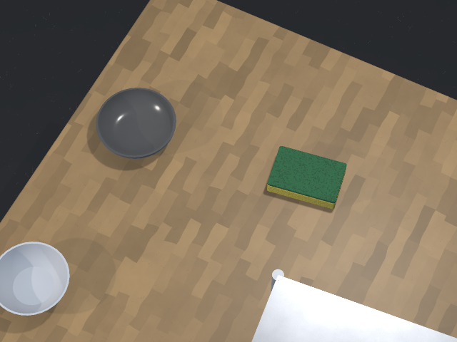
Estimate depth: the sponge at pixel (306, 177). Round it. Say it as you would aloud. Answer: one hundred seventy-three centimetres
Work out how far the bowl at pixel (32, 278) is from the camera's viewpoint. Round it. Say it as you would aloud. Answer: one hundred sixty-eight centimetres
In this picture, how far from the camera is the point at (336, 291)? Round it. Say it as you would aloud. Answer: one hundred sixty-seven centimetres
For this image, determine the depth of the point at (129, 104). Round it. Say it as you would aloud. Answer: one hundred eighty-two centimetres
